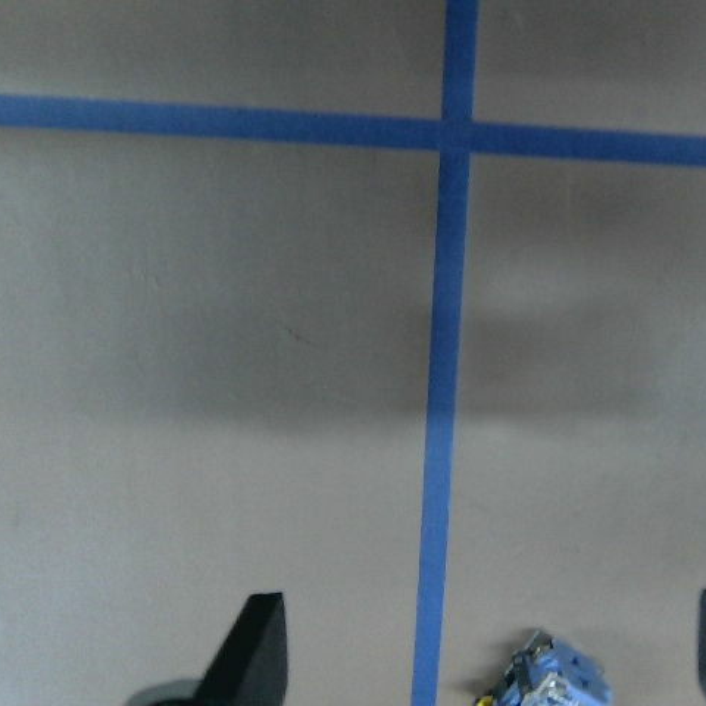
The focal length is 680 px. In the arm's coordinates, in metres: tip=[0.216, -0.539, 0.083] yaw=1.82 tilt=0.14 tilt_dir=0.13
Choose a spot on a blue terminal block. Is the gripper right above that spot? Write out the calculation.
Blue terminal block: pixel (546, 675)
Spot straight below the gripper: (482, 460)
Gap right in the image ~ 0.023 m
Gap up in the image ~ -0.075 m
Image right, in the arm's axes = (cos(yaw), sin(yaw)) = (cos(1.82), sin(1.82)) = (-0.247, 0.969)
Image up, in the arm's axes = (-sin(yaw), cos(yaw)) = (-0.969, -0.247)
Move = gap right * image right + gap up * image up = 0.023 * (-0.247, 0.969) + (-0.075) * (-0.969, -0.247) = (0.067, 0.041) m
New position = tip + move = (0.216, -0.539) + (0.067, 0.041) = (0.283, -0.498) m
Length of the move = sqrt(0.067**2 + 0.041**2) = 0.079 m
Lined up (within 0.02 m)? 0.079 >= 0.02, so no
